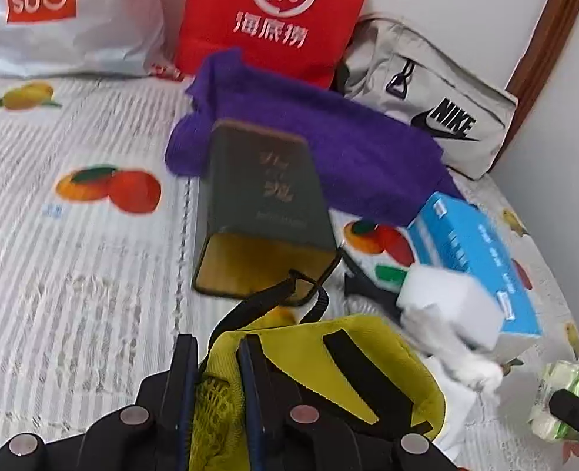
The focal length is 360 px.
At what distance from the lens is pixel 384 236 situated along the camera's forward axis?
0.35 metres

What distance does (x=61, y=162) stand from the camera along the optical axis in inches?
9.86

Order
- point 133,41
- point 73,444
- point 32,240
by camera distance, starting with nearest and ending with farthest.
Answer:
point 73,444 < point 32,240 < point 133,41

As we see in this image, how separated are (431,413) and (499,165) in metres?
0.83

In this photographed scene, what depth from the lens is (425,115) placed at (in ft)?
1.66

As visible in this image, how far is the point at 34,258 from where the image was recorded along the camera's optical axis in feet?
0.61

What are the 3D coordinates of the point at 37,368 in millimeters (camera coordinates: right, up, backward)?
(-129, -70, -145)

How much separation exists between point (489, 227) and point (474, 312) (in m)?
0.18

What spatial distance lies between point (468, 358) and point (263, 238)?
0.495ft

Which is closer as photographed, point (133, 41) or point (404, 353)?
point (404, 353)

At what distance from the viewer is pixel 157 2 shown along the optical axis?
35.6 cm

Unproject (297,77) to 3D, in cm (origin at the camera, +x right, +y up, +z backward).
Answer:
(1.9, 22.2, -47.9)

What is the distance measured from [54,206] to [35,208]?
15 mm

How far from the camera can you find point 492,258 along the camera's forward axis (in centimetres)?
29.4

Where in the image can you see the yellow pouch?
(317, 398)

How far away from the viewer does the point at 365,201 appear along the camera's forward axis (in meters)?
0.34

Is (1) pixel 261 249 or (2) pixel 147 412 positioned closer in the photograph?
(2) pixel 147 412

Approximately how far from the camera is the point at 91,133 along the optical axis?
28.8 cm
